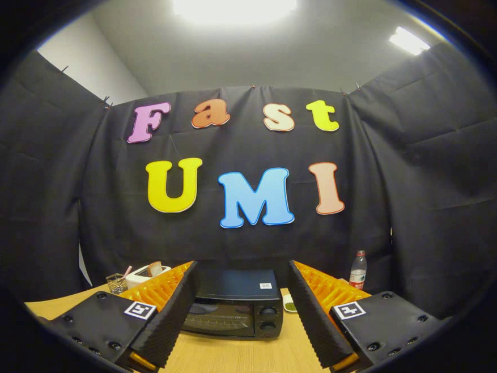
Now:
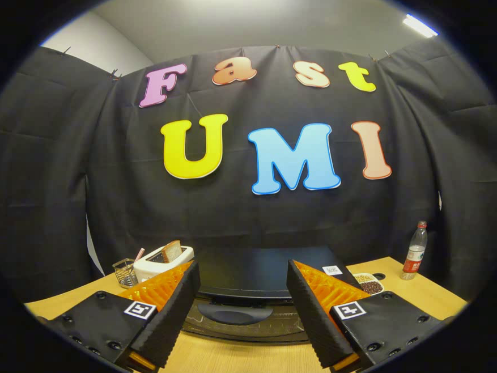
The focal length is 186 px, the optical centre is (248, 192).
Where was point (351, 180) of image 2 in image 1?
[305, 216]
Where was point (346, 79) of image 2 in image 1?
[311, 120]
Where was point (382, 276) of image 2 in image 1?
hidden
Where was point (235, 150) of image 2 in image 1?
[207, 190]
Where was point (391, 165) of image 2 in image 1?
[345, 201]
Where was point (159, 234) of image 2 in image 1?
[142, 256]
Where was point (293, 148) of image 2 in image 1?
[255, 190]
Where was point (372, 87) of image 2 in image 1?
[335, 126]
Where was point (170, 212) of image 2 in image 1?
[153, 239]
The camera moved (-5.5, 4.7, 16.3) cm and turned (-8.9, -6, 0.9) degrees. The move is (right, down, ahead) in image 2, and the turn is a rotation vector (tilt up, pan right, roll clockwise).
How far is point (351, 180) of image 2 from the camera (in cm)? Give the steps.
Match in image 1: (305, 216)
Lens distortion: too large to triangulate
Estimated depth ≈ 67.4 cm
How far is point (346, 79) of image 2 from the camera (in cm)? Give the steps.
Match in image 1: (311, 120)
Lens distortion: too large to triangulate
Estimated depth ≈ 73.6 cm
